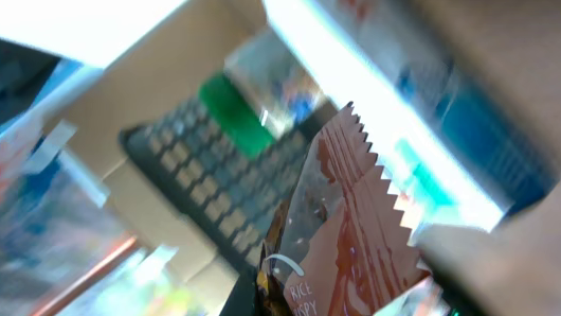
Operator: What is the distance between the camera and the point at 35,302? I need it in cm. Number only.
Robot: 101
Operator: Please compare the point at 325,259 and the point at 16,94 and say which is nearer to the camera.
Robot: point at 325,259
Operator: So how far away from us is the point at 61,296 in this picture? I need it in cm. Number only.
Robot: 101
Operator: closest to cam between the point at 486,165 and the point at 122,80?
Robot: point at 486,165
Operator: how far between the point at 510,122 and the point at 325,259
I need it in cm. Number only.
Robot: 6
